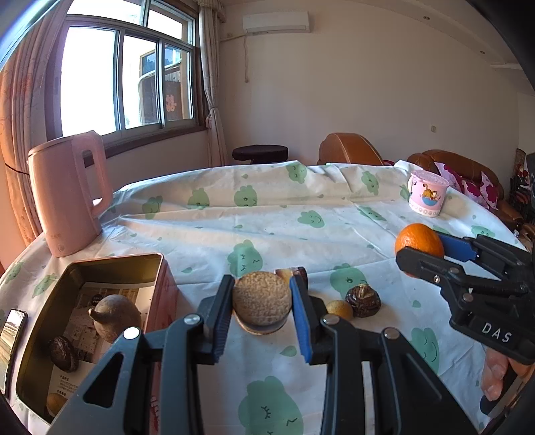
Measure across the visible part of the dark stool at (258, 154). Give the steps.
Actual size ≈ 57.0 cm
Edges: (232, 154), (288, 154)
Size in the image = 288 - 232 = 56 px
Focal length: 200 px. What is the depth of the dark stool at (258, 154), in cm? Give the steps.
Depth = focal length · actual size / size in the image = 200 · 57.0 / 56 = 203.6 cm
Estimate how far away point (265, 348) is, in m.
0.15
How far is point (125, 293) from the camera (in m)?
0.20
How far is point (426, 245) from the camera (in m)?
0.11
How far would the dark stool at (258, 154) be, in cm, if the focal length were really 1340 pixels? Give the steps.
Depth = focal length · actual size / size in the image = 1340 · 57.0 / 56 = 1363.9 cm
